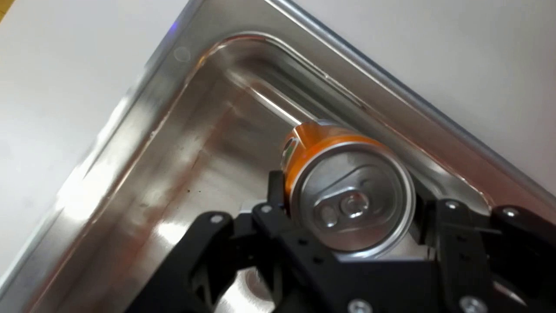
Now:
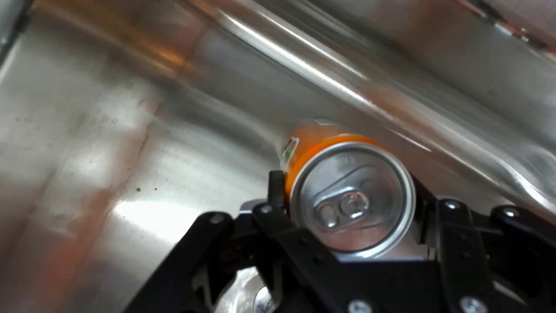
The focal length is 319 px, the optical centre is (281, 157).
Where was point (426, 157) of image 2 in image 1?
hidden
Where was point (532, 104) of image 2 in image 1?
[416, 160]
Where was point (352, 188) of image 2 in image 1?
moved
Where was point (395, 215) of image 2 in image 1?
moved
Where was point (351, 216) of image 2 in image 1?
moved
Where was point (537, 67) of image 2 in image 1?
[411, 146]
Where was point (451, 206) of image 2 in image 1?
on the gripper
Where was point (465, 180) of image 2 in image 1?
hidden
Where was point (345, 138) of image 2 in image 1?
moved
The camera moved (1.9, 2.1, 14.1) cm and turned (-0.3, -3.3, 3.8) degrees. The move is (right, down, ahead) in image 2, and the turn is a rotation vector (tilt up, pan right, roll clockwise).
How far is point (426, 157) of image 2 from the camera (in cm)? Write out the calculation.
Match in image 1: hidden, so can't triangulate
Depth by eye: about 22.2 cm
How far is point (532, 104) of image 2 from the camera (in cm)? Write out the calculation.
Match in image 1: (416, 160)
Lens distortion: small
Corrected for the turn = (416, 160) rotated by (0.3, 3.3, -3.8) degrees = (438, 149)
Disparity in x = 438 - 532 = -94 px
Pixels from centre = 438 - 281 = 157 px
Depth = (focal length * move right - pixels from centre * move ahead) / disparity = (319 * 1.9 - 157 * 14.1) / (-94) = (606.1 - 2213.7) / (-94) = -1607.6 / (-94) = 17.1 cm
